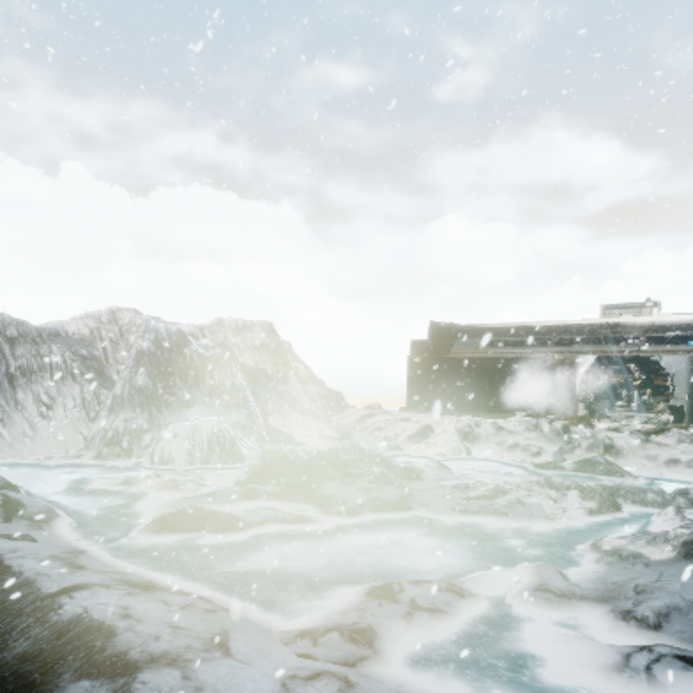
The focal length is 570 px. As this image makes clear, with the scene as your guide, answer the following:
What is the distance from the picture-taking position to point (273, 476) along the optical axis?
14080mm

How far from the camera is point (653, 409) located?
30.6 m

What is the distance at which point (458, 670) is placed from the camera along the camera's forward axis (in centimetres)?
630

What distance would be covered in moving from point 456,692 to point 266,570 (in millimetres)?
4361

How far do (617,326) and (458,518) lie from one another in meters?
17.8

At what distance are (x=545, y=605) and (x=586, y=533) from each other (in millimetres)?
4714

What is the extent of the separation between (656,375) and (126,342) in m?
27.0

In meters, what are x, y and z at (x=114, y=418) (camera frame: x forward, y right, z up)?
(20.49, -8.75, -2.78)

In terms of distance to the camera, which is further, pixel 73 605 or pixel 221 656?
pixel 73 605

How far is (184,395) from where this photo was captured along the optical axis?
73.2 ft

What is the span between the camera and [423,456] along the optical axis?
20790mm

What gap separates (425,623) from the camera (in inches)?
276

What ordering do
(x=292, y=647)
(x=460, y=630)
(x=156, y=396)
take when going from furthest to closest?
1. (x=156, y=396)
2. (x=460, y=630)
3. (x=292, y=647)

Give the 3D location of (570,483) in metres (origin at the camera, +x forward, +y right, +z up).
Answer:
(14.28, 5.51, -3.50)

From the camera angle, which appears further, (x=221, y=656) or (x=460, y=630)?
(x=460, y=630)

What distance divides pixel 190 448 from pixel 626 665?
561 inches

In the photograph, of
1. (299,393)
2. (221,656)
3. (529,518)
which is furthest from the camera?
(299,393)

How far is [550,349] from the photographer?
26.2 metres

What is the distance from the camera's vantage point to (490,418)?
26411 mm

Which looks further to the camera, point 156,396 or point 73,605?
point 156,396

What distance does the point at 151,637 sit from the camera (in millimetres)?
5556

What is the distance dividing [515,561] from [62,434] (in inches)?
665

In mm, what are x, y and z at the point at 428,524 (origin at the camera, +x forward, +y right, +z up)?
(12018, 1723, -3875)
